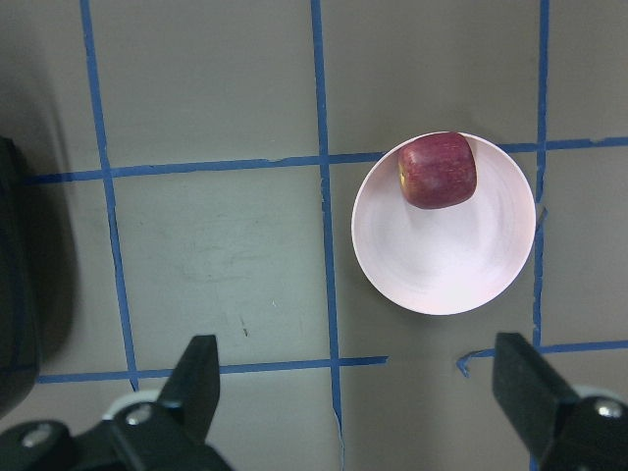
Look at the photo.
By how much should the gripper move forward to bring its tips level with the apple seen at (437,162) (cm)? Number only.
29.0
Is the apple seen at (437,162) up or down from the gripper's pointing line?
up
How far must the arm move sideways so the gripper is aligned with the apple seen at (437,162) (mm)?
right by 90
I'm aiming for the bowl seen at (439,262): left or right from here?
right
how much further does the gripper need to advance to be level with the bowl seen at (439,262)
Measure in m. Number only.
0.357
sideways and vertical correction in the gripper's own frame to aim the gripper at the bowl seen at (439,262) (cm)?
right by 11.3, down by 6.8
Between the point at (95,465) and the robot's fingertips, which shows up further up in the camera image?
the robot's fingertips
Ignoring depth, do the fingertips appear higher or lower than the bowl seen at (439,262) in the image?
lower
